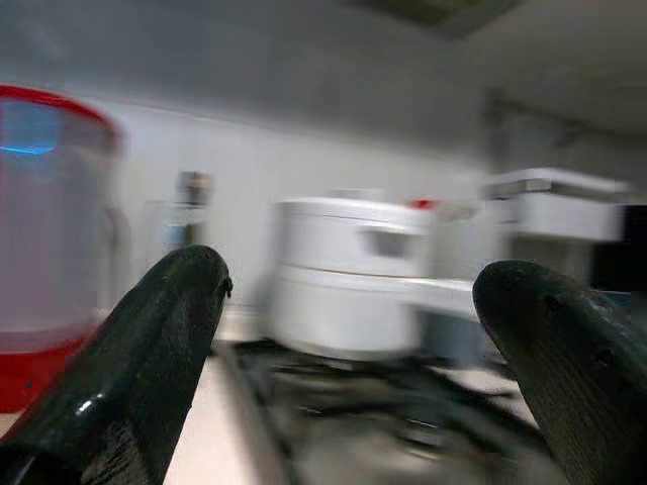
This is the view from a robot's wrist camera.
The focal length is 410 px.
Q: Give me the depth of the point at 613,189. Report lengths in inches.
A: 29.0 inches
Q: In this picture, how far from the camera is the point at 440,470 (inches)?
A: 11.4 inches
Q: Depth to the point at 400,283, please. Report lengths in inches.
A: 16.9 inches
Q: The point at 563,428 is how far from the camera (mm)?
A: 72 millimetres
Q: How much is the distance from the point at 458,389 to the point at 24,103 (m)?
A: 0.480 metres
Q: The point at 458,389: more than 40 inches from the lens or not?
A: no
